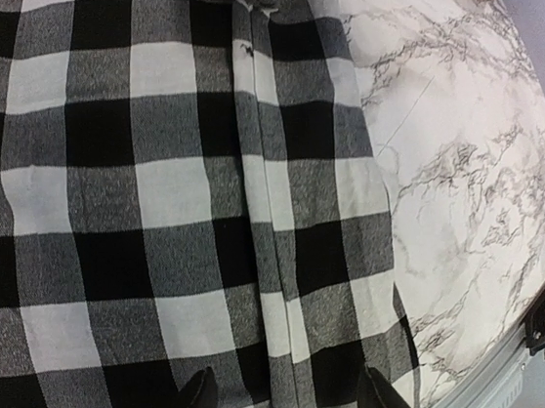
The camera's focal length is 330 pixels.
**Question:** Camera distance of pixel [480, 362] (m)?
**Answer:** 0.272 m, roughly.

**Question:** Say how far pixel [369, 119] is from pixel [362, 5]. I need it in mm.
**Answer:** Just about 119 mm.

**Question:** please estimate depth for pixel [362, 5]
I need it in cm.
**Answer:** 25.9 cm.

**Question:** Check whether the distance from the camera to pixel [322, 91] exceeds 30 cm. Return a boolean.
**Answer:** False

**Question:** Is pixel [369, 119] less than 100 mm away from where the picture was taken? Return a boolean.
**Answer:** False

